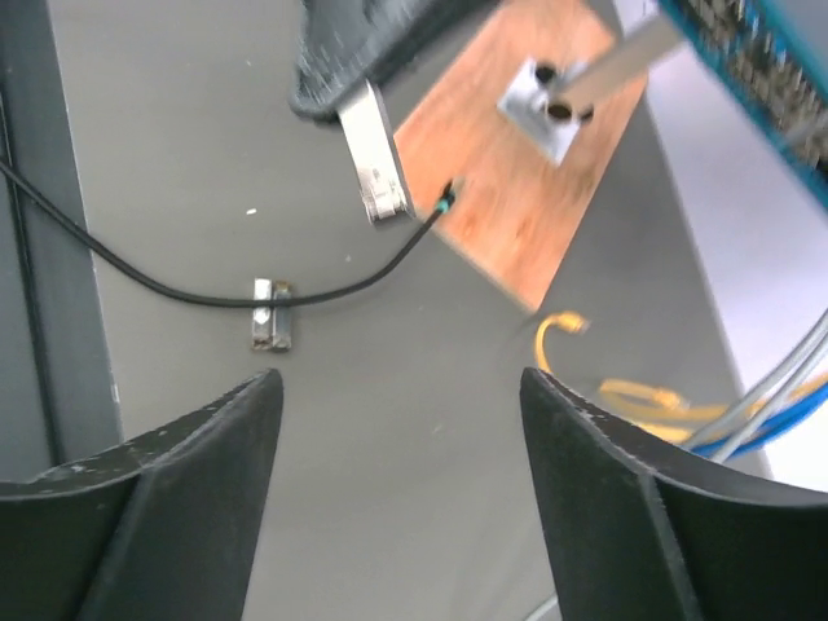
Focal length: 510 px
| the narrow silver bar @ (369, 135) longest dimension | 4.1 cm |
| distance from camera to the brown board @ (519, 212) | 53.7 cm |
| the narrow silver bar @ (369, 135) distance from viewpoint | 16.5 cm |
| object width the narrow silver bar @ (369, 135) | 1.5 cm |
| the brown board @ (519, 212) to the narrow silver bar @ (369, 135) straight line | 39.6 cm |
